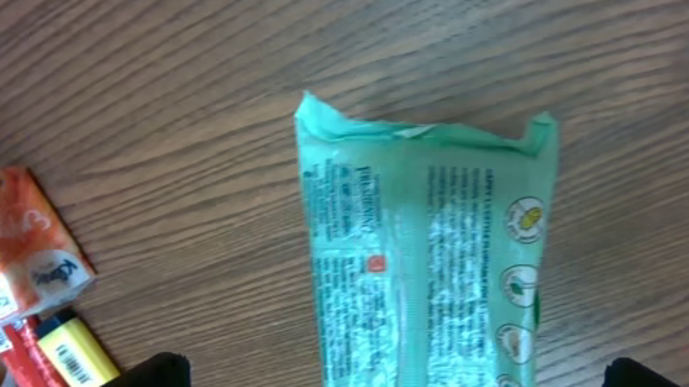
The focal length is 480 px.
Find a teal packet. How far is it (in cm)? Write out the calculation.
Location: (426, 194)
Endpoints: (312, 279), (534, 285)
Span in pixels = sqrt((534 - 312)^2 + (285 - 279)^2) = 222 px
Real span ≈ 6.4 cm
Distance from the camera = focal length * real span / span in pixels = 480 * 6.4 / 222 = 13.8 cm
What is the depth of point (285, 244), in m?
0.26
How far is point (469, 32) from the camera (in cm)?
22.4
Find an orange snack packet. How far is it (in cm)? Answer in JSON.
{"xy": [12, 257], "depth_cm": 23.1}
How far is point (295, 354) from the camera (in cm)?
27.0
